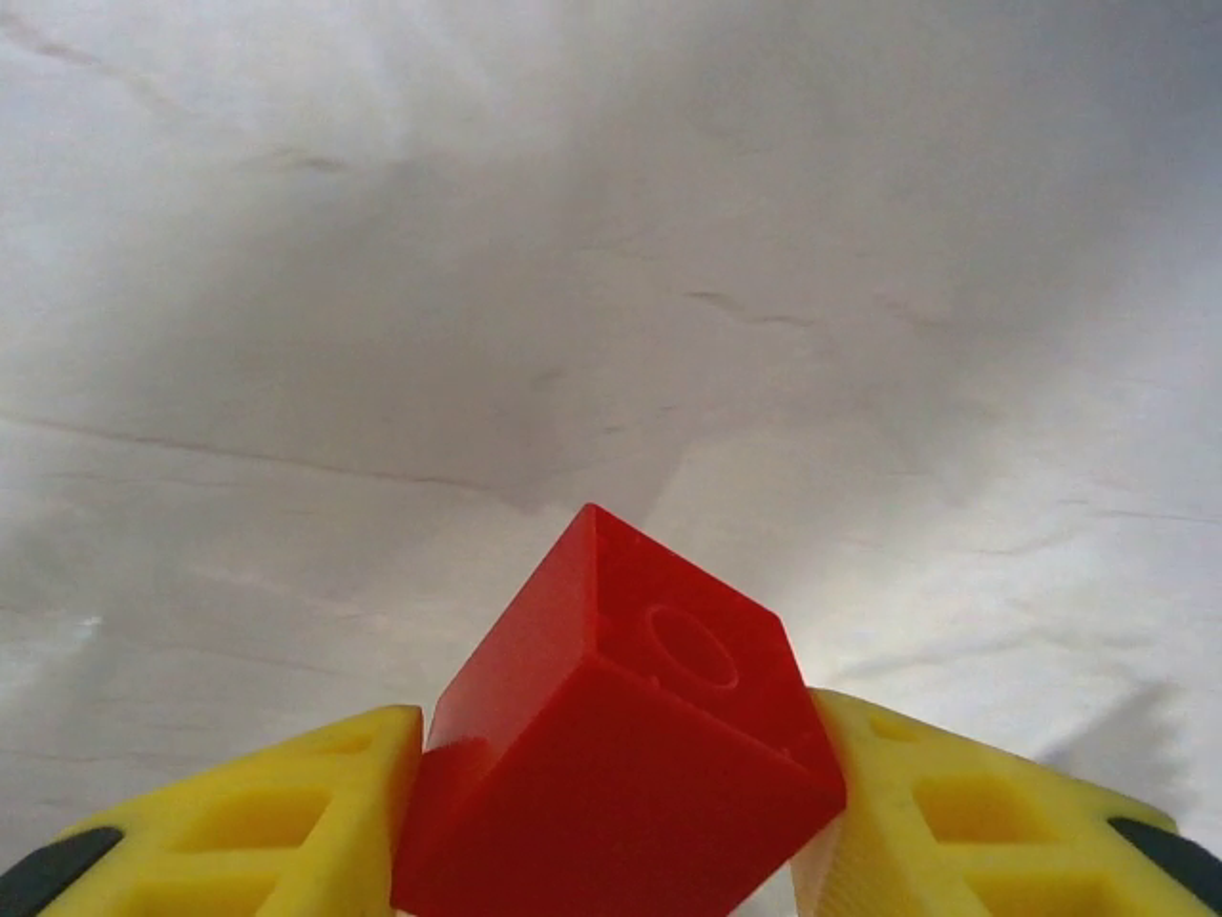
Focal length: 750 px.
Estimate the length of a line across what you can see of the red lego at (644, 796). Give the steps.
Physical span ≈ 4.2 cm
Endpoints: (454, 680), (769, 872)
Span in the image = √((769 - 454)² + (872 - 680)²) = 369 px
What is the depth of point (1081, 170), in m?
0.157
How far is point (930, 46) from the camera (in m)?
0.139
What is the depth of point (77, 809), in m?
0.133
